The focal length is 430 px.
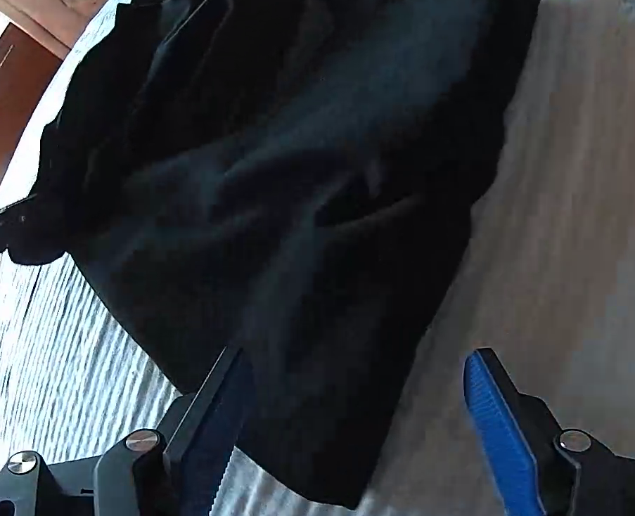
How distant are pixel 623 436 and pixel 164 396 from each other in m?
0.17

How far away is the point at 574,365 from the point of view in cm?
10.3

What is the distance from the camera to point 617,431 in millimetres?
91

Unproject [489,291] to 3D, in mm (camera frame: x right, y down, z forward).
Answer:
(51, 10, 123)

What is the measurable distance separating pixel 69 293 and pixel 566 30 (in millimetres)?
299

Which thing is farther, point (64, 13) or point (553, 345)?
point (64, 13)

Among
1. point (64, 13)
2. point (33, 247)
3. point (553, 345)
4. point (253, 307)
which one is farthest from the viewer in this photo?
point (64, 13)

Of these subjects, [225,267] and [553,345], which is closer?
[553,345]

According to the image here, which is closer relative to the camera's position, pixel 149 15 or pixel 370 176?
pixel 370 176

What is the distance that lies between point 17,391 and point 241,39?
11.10 inches

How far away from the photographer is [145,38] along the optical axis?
0.778ft

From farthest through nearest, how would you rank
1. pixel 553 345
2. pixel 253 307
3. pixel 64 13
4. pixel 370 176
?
pixel 64 13
pixel 253 307
pixel 370 176
pixel 553 345

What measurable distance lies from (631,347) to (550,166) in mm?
64

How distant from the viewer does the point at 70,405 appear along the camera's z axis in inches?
8.22

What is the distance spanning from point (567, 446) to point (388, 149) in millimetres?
98

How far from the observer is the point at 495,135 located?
0.432 ft

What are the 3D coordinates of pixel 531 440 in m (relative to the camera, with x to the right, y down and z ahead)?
(0.040, 0.036, 0.070)

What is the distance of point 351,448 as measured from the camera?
12.3 cm

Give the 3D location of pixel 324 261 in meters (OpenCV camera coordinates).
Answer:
(0.002, 0.001, 0.132)

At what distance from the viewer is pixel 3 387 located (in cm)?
26.9

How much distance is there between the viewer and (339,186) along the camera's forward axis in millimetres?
140

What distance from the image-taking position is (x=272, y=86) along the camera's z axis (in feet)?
0.62

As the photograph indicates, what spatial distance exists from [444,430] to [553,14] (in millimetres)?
165
